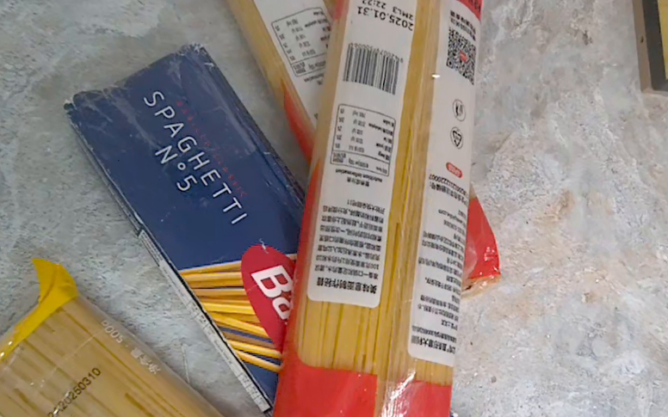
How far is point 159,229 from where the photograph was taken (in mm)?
293

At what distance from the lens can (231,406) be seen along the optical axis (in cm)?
30.8

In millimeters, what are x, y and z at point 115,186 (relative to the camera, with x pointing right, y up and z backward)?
(-94, 7, -295)

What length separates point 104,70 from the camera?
34.2 centimetres

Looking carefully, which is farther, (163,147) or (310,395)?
(163,147)

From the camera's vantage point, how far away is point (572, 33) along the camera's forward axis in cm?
40.2

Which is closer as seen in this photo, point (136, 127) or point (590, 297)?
point (136, 127)

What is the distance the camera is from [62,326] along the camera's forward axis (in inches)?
11.18

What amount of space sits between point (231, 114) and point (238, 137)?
1.1cm

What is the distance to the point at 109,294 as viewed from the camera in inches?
12.37

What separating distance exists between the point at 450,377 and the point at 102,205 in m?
0.192

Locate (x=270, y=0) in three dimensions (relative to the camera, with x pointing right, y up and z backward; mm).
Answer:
(-29, 100, -335)

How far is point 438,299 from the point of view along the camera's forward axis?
0.940 ft

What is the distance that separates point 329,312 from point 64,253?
13.3cm

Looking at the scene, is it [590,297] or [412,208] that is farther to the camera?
[590,297]

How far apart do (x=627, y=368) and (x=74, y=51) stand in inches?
14.27

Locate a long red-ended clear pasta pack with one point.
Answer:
(387, 211)

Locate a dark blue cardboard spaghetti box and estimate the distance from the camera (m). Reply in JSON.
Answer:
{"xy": [191, 193], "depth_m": 0.299}

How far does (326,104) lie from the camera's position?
0.309 m
